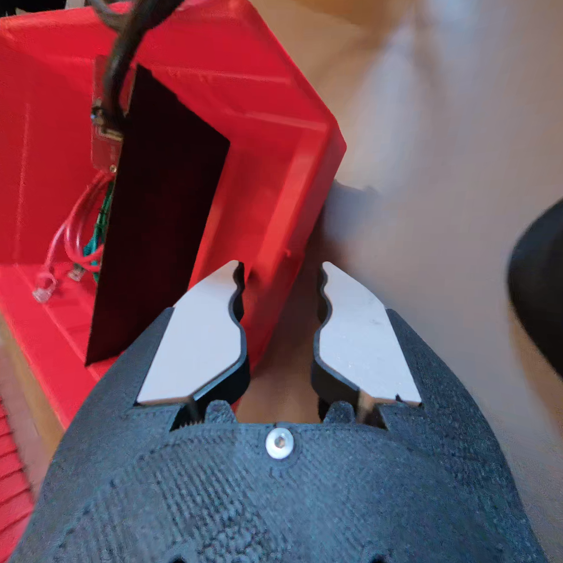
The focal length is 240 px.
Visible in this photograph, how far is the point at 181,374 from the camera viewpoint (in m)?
0.068

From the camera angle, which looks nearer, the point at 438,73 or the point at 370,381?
the point at 370,381

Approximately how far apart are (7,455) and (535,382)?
0.626 meters

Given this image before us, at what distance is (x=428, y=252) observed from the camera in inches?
5.26

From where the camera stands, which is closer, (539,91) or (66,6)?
(539,91)

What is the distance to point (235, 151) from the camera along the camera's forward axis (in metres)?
0.189

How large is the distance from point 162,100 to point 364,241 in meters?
0.143

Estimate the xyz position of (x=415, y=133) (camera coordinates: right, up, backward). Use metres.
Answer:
(0.076, 0.085, -0.135)

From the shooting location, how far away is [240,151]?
0.187 metres

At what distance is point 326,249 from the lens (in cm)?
16.3

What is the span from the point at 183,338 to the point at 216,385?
0.072 ft

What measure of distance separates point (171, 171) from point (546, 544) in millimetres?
282

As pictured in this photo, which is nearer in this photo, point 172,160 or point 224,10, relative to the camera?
point 224,10

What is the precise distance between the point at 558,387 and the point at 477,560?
0.121 meters

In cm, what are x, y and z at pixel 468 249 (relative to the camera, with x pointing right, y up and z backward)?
(9.8, 1.7, -12.4)

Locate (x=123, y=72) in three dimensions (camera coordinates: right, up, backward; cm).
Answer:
(-6.4, 8.4, -9.5)

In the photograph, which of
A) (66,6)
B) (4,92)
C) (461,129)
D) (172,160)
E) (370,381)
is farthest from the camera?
(66,6)

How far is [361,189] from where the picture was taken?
0.494 feet

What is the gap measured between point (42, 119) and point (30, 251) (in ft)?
0.441

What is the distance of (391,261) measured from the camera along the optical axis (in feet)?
0.470

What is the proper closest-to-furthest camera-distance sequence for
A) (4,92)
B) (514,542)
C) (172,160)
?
(514,542) → (172,160) → (4,92)

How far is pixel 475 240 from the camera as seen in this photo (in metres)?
0.123

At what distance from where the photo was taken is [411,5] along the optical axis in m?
0.133
